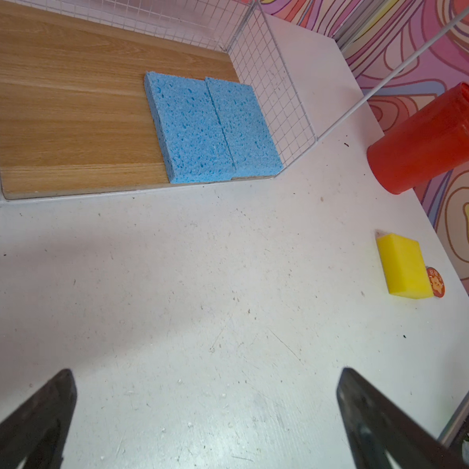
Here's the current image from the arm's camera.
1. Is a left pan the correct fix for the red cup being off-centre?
no
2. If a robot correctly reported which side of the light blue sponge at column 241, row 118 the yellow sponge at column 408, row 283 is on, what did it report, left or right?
right
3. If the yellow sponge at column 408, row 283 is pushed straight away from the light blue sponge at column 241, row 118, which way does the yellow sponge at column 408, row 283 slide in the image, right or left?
right
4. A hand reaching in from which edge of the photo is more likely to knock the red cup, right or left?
right
